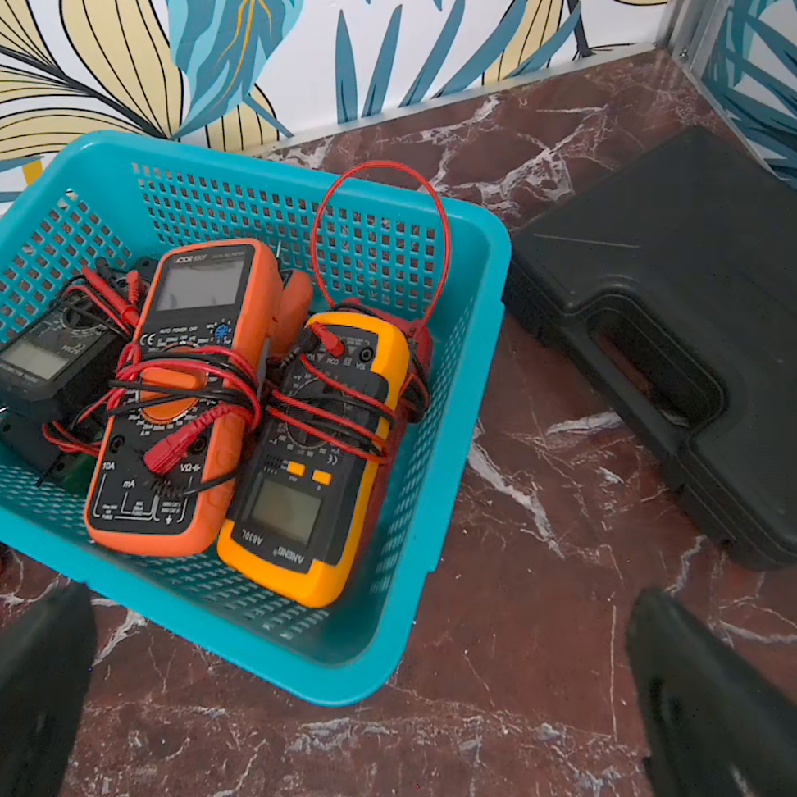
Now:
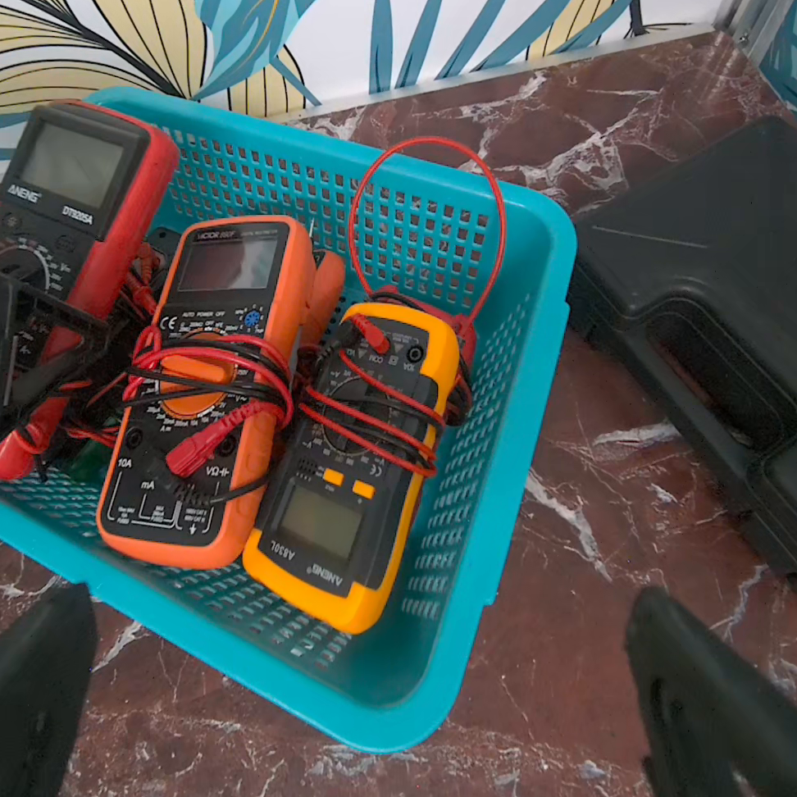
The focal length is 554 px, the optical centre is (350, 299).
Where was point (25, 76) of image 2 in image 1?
[18, 125]
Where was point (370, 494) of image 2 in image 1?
[327, 481]
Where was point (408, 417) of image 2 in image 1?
[360, 411]
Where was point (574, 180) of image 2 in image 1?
[526, 193]
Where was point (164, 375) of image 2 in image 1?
[143, 385]
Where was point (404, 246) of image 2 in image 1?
[365, 261]
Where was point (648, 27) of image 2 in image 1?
[593, 49]
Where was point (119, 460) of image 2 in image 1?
[103, 463]
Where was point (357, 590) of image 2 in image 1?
[317, 566]
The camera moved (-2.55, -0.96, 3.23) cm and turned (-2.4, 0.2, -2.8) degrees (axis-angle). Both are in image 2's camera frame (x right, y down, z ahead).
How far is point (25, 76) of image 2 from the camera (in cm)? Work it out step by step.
Match in image 1: (18, 125)
Lens distortion: small, but non-square pixels can throw off triangulation
Estimated depth ≈ 48.2 cm
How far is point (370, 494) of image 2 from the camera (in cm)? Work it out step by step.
Match in image 1: (327, 481)
Lens distortion: small, but non-square pixels can throw off triangulation
Estimated depth ≈ 25.2 cm
